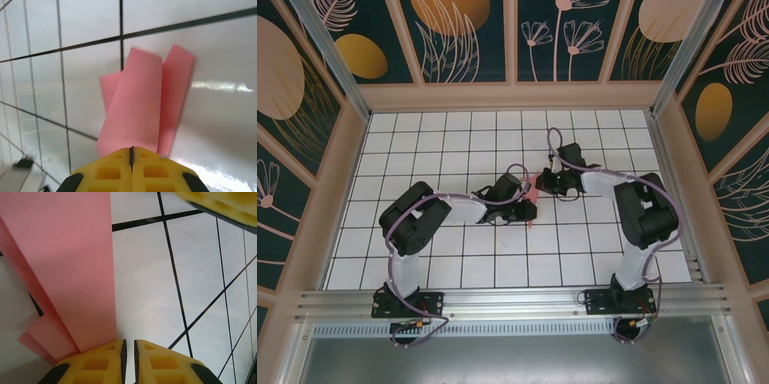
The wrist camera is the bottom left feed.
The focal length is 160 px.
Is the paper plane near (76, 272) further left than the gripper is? yes
